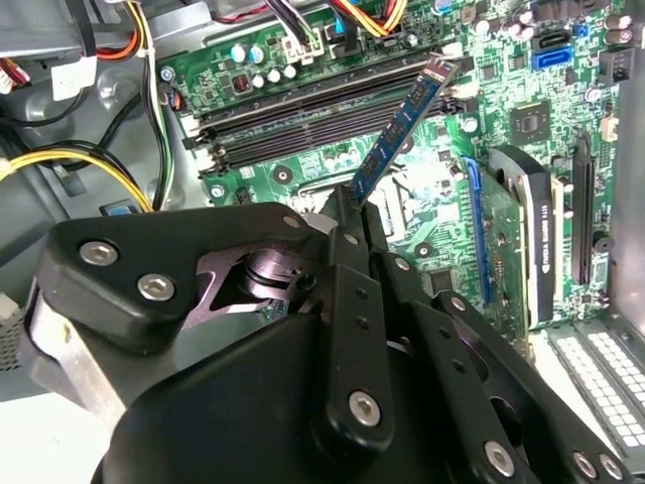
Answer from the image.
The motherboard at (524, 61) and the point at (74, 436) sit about 27 cm from each other.
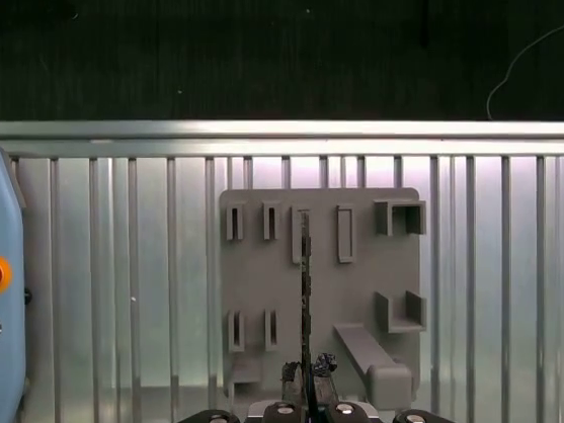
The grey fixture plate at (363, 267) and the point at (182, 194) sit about 20 cm from each other.
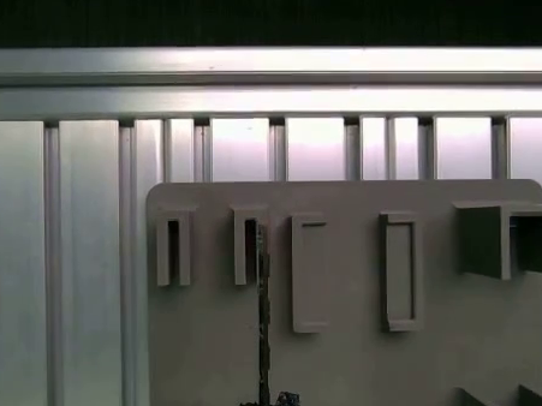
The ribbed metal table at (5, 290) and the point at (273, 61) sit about 18 cm from each other.
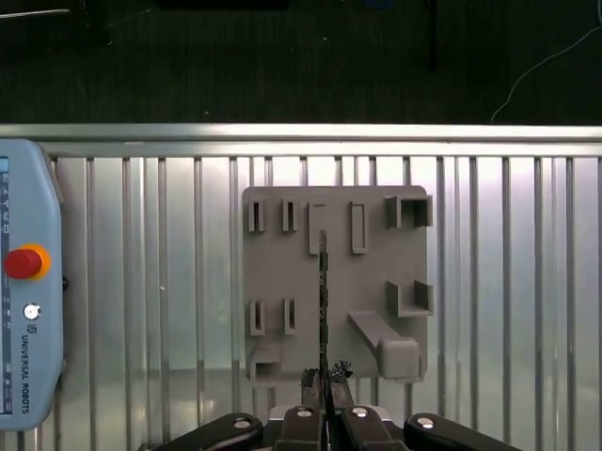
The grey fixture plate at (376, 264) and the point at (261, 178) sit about 16 cm from each other.
